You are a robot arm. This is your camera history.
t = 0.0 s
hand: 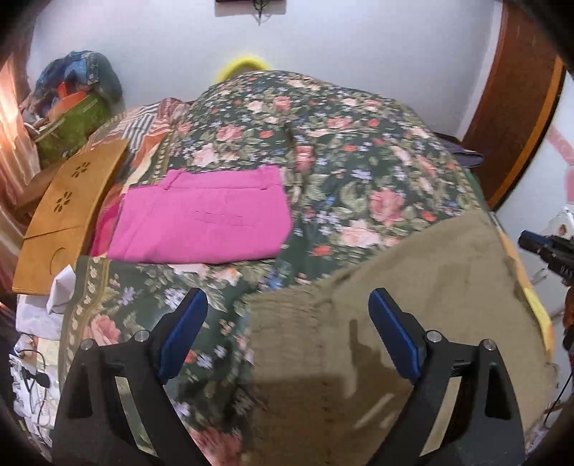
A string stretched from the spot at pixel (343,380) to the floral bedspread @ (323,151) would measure 32.1cm.
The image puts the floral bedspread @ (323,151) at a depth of 34.2cm.
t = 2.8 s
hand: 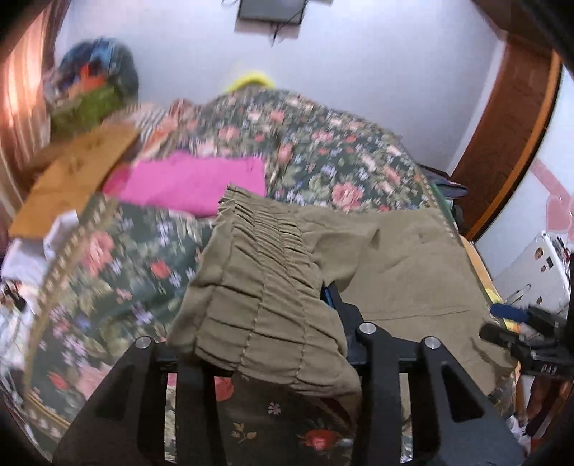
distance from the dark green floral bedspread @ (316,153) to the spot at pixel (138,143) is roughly 67.8cm
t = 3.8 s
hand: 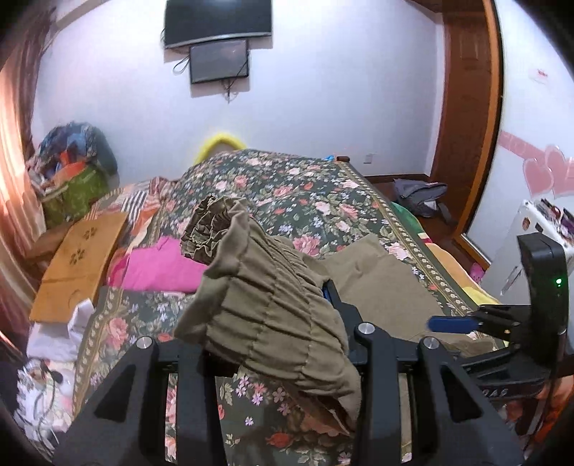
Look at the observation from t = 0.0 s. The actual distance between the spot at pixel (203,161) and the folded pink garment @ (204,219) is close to 20.2cm.
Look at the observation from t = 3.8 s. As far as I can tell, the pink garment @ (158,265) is 39.8cm from the camera.
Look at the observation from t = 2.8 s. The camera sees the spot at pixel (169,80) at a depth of 111.5cm.
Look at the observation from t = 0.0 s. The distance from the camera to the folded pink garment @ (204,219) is 26.7cm.
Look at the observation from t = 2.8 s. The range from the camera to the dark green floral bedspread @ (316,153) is 42.1cm.
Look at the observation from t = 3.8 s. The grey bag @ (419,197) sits 143.5cm from the camera.
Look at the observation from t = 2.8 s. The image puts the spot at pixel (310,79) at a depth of 128.4cm.
